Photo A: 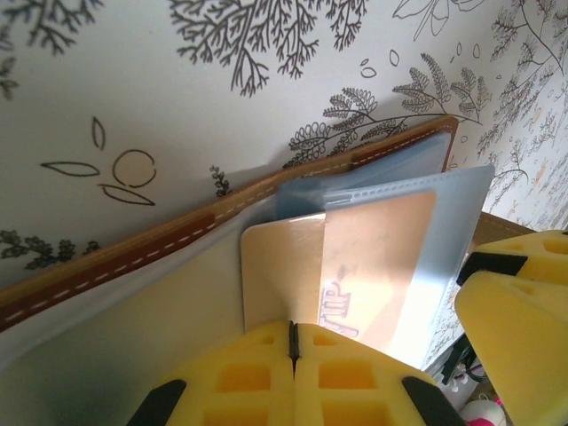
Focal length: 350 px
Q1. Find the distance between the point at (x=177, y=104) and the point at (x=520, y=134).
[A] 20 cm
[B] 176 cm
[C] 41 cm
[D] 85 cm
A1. A

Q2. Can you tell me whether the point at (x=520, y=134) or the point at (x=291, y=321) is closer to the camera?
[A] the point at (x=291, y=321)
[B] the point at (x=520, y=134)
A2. A

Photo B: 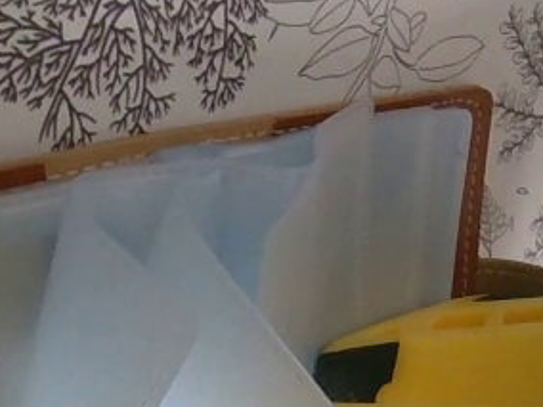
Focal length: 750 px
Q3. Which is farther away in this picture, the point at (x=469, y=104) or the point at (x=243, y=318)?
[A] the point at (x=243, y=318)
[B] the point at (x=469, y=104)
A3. B

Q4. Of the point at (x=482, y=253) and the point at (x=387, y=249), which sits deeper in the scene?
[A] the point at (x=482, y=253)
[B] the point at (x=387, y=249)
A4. A

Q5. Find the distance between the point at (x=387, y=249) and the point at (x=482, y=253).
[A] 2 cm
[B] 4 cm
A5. B

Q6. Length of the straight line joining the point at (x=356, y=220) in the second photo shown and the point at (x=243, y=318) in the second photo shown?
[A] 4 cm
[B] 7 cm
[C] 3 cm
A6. A

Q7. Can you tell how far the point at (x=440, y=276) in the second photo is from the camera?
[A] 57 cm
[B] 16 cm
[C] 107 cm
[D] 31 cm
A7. B

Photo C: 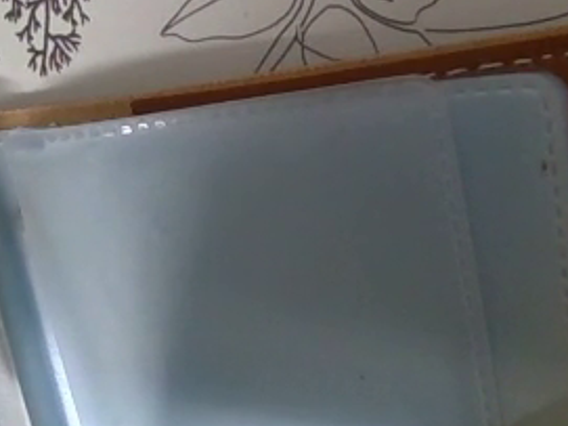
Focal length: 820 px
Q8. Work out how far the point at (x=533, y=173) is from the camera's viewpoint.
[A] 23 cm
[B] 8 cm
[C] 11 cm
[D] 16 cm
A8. B

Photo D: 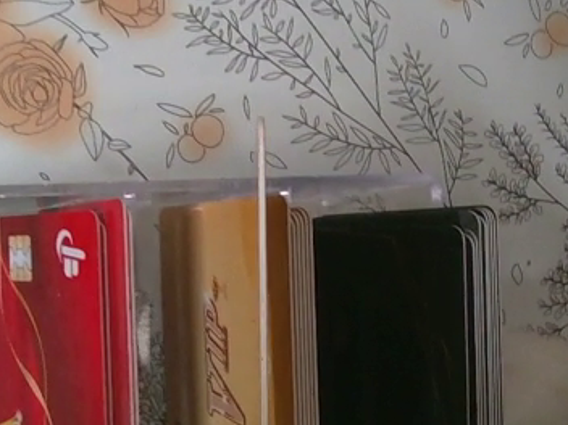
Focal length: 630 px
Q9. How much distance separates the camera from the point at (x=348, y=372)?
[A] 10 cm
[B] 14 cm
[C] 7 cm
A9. B

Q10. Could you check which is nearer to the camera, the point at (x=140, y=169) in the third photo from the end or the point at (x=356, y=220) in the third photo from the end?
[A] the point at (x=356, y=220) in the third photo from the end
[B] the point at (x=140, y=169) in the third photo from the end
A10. B

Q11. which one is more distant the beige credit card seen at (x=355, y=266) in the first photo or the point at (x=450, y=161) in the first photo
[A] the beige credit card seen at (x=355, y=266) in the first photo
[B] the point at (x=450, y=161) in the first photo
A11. B

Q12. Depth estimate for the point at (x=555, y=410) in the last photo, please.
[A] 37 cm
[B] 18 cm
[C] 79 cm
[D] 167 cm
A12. B

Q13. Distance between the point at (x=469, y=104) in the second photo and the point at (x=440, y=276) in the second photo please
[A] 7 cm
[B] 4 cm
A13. B

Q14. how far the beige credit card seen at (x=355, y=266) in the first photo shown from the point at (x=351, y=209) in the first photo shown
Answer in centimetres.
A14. 2 cm

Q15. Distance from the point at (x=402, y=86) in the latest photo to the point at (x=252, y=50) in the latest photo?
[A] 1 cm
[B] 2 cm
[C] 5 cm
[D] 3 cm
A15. C

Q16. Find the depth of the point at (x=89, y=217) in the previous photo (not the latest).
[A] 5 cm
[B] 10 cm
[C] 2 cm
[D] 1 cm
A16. B

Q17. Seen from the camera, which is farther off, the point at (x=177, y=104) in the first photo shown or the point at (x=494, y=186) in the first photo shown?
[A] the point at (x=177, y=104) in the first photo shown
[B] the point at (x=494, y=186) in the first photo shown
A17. B

